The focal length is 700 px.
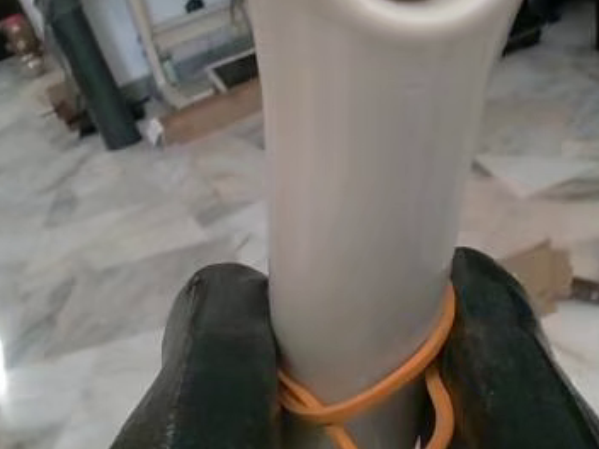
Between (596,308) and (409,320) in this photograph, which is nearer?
(409,320)

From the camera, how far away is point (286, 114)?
0.213ft

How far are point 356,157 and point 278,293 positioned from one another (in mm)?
20

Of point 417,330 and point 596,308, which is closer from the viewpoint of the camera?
point 417,330

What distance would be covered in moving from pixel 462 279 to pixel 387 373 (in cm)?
1.5

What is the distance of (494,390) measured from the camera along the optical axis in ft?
0.216

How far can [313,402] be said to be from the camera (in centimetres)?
7.7

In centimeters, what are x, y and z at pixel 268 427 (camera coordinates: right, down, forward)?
(-0.3, 1.8, 6.2)

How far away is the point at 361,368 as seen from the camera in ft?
0.246

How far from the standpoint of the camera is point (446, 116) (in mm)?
64

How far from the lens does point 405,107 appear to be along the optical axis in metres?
0.062

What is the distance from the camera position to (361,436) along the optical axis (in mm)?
79

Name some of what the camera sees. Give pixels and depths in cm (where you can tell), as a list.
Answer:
- broom handle (365, 193): 6.5 cm
- orange rubber band (365, 403)

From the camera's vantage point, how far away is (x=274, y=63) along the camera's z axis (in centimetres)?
6.4

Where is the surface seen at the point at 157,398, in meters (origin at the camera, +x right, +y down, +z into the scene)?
(-0.014, 0.017, 0.065)

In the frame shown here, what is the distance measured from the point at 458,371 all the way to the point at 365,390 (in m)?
0.011
